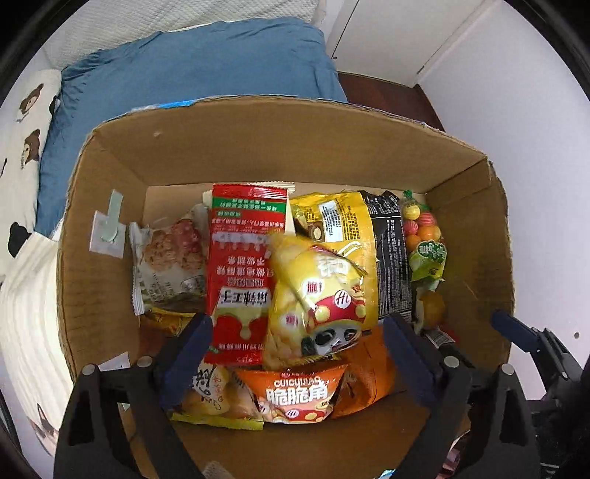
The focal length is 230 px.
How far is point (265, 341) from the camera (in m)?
0.137
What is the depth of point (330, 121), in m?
0.126
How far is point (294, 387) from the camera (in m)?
0.141
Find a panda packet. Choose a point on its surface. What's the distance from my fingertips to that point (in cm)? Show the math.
Where the fingertips would meet: at (295, 308), depth ≈ 13.1 cm
Panda packet: at (318, 311), depth ≈ 12.6 cm
Forward = object depth − fingertip depth = 12.6 − 13.1 = -0.5 cm
Right of the fingertips ≈ 1.3 cm
Down from the fingertips ≈ 0.1 cm
Straight-line distance = √(forward² + right² + down²) = √((-0.5)² + 1.3² + 0.1²) = 1.4 cm
